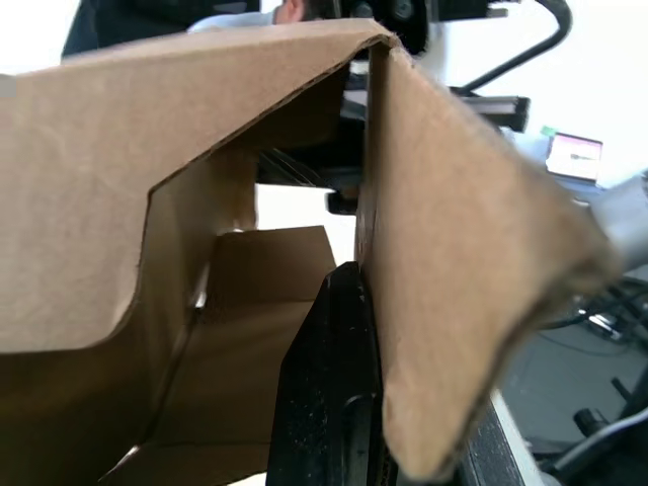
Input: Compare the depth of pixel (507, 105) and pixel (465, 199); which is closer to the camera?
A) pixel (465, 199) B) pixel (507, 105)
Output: A) pixel (465, 199)
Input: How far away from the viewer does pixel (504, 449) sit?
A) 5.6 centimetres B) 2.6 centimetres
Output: A) 5.6 centimetres
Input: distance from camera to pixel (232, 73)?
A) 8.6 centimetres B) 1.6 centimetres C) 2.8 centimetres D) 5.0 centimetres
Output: D) 5.0 centimetres
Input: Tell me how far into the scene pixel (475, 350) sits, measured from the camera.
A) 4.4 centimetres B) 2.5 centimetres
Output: A) 4.4 centimetres
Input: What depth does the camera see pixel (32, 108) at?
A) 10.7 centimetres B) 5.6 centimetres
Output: B) 5.6 centimetres
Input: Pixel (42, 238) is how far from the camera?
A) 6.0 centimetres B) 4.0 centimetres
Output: A) 6.0 centimetres
